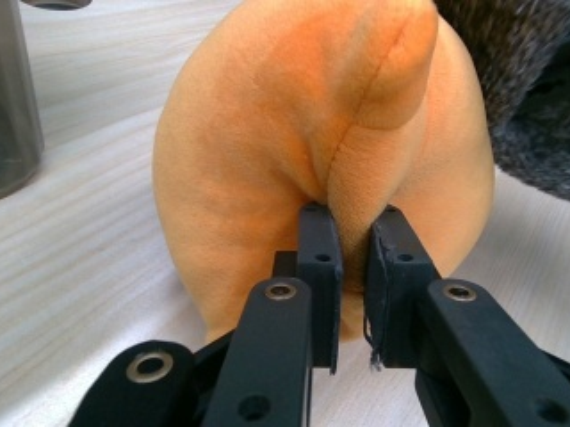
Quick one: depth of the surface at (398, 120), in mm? Roughly 80 millimeters
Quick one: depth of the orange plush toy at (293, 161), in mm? Roughly 93 millimeters
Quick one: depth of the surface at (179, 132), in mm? Roughly 100 millimeters
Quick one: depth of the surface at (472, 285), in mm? Roughly 71 millimeters
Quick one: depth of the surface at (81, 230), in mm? Roughly 174 millimeters
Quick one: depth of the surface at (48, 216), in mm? Roughly 175 millimeters
